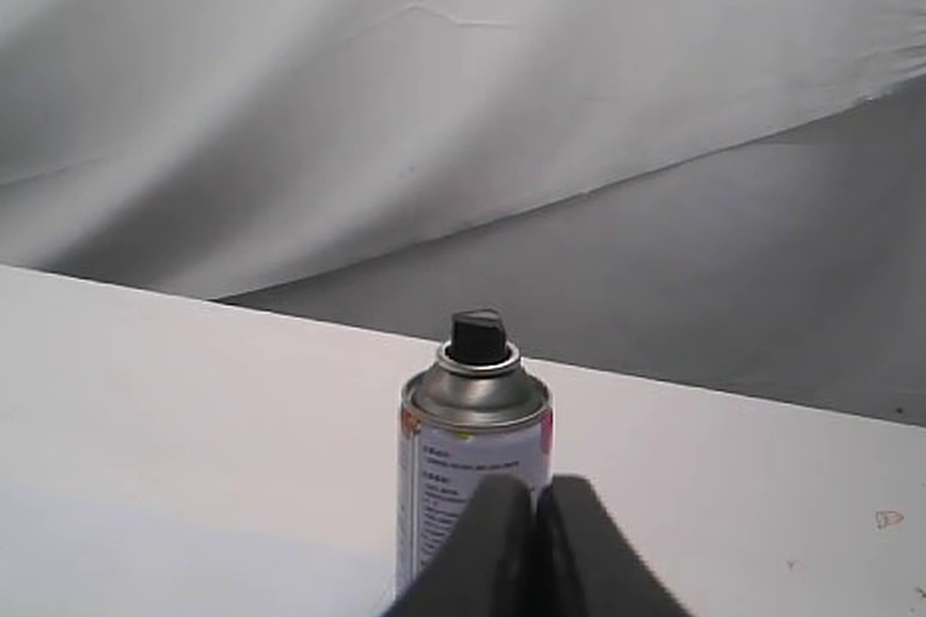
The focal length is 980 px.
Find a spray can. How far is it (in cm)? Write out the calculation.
Pixel: (465, 464)
Edges: (397, 451), (549, 454)
Size in pixels = √((549 - 397)² + (454 - 451)²) = 152 px
Actual size ≈ 5.6 cm
Distance = focal length × actual size / size in pixels = 980 × 5.6 / 152 = 36.1 cm
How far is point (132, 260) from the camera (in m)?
1.09
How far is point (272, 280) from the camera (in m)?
1.07
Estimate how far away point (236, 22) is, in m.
0.97
